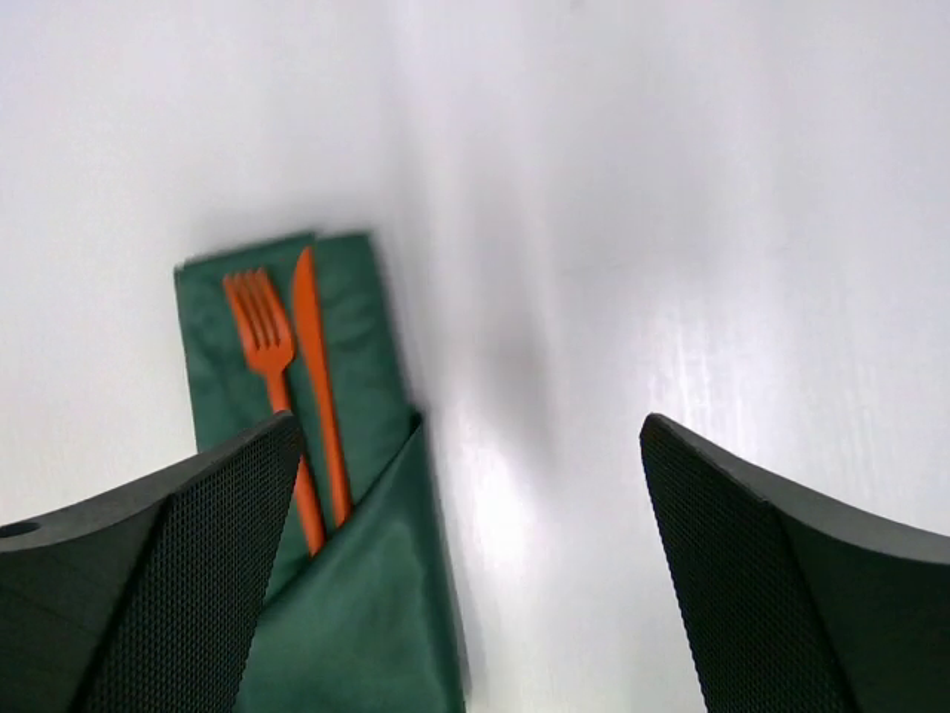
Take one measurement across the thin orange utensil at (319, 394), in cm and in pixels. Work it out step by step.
Actual size: about 12.4 cm
Edge pixels: (298, 257), (340, 522)
Apparent size = sqrt((340 - 298)^2 + (522 - 257)^2) = 268 px
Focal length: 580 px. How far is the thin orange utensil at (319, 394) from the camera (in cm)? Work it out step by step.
Distance from the camera = focal length * actual size / apparent size = 580 * 12.4 / 268 = 26.8 cm
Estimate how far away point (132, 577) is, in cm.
7.8
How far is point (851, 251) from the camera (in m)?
0.257
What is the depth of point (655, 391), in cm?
27.0
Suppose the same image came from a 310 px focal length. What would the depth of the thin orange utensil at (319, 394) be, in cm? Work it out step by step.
Distance from the camera = focal length * actual size / apparent size = 310 * 12.4 / 268 = 14.3 cm
